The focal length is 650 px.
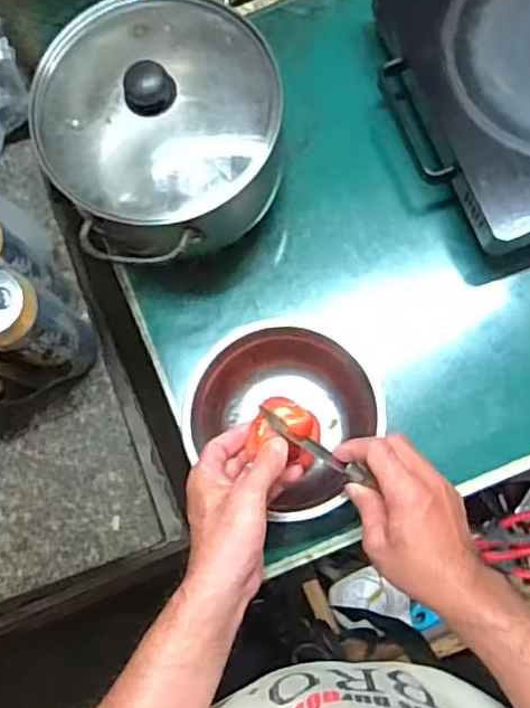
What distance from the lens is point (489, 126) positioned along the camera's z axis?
63.8cm

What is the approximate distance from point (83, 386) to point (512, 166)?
1.573 feet

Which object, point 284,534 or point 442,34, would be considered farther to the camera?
point 284,534

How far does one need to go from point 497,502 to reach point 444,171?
376mm

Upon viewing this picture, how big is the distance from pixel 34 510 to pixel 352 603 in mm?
354

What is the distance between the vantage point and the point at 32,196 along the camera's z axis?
2.466 feet

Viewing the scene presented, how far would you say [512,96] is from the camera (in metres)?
0.643

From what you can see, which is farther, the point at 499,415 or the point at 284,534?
the point at 284,534

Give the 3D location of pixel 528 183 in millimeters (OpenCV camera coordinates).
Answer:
(249, -158, 625)

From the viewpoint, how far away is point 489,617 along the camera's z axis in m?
0.417

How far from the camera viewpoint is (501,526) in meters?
0.728

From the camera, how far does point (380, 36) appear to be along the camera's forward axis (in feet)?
2.378

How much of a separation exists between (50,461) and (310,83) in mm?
482

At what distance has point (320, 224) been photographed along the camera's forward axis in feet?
2.276

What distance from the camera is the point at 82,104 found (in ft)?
1.973

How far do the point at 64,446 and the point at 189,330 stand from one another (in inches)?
7.08

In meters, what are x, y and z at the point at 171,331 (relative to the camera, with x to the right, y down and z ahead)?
(-0.096, -0.021, 0.682)

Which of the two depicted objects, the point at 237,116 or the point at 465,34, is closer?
the point at 237,116

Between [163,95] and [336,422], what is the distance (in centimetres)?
32.9

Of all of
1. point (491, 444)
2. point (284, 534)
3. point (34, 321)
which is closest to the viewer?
point (34, 321)

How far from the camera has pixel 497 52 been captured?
2.168 feet

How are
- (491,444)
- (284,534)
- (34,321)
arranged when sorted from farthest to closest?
(284,534), (491,444), (34,321)

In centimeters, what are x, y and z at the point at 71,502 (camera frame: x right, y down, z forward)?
(-20.2, 15.6, 67.3)
